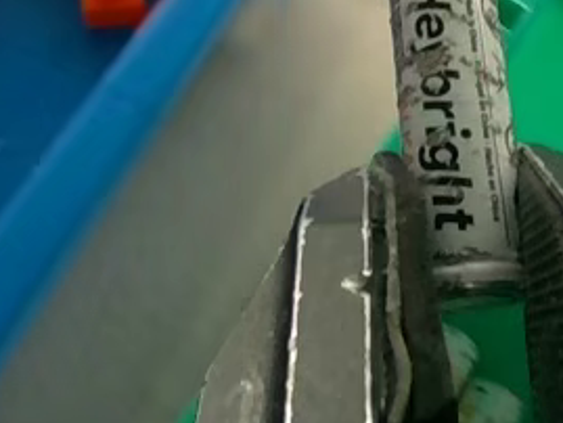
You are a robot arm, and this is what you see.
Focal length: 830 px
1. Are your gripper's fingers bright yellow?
No, they're dark grey.
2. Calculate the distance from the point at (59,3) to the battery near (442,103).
Approx. 143 millimeters.
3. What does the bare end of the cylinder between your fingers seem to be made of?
Metal
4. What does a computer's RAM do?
It temporarily holds data and programs in use.
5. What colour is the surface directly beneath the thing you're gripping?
Bright green
